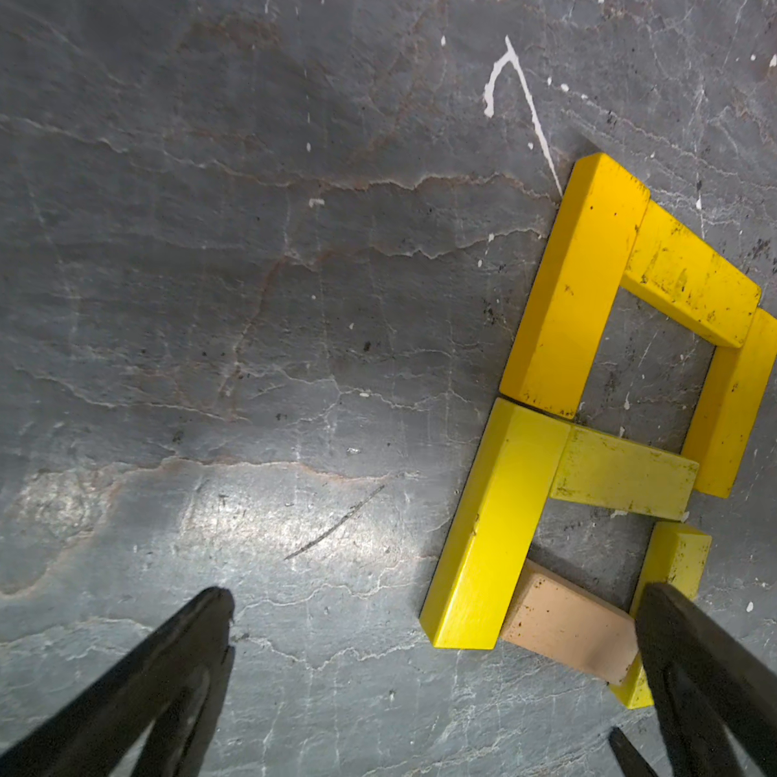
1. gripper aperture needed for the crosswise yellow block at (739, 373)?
0.032 m
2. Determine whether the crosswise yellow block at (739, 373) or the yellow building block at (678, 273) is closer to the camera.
the yellow building block
